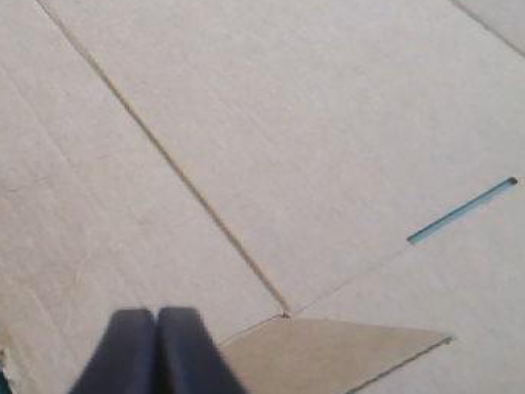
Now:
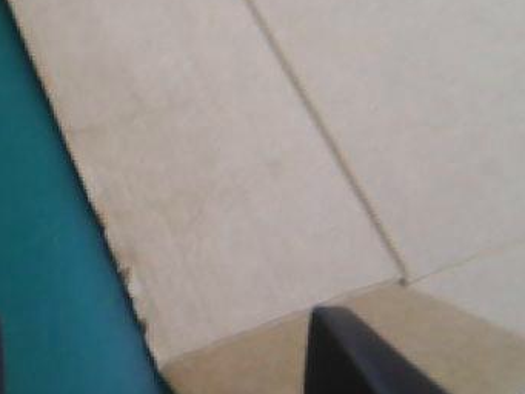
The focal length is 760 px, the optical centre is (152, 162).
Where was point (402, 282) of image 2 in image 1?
[285, 315]
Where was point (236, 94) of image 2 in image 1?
[98, 161]
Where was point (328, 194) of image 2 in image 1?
[201, 243]
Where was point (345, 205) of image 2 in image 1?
[218, 250]
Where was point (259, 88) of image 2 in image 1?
[120, 152]
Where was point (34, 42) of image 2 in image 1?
out of view
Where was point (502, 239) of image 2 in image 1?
[374, 259]
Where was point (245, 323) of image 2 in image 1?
hidden
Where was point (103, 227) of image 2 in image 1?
out of view
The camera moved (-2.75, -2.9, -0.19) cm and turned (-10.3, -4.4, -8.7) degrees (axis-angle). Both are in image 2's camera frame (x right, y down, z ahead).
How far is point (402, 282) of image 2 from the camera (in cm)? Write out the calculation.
Match in image 1: (285, 315)
Lens distortion: small
Corrected for the turn = (285, 315) rotated by (10.3, 4.4, 8.7) degrees = (328, 201)
Parallax in y = 201 − 282 = -81 px
Pixels from centre = 201 − 162 = 39 px
Depth = (focal length × move down − pixels from centre × move ahead) ÷ parallax = (760 × (-2.9) − 39 × (-0.19)) ÷ (-81) = (-2204 − (-7.41)) ÷ (-81) = -2196.59 ÷ (-81) = 27.1 cm
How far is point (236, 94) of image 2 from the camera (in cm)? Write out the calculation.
Match in image 1: (98, 161)
Lens distortion: small
Corrected for the turn = (98, 161) rotated by (10.3, 4.4, 8.7) degrees = (167, 20)
Parallax in y = 20 − 94 = -74 px
Pixels from centre = 20 − 162 = -142 px
Depth = (focal length × move down − pixels from centre × move ahead) ÷ parallax = (760 × (-2.9) − (-142) × (-0.19)) ÷ (-74) = (-2204 − 26.98) ÷ (-74) = -2230.98 ÷ (-74) = 30.1 cm
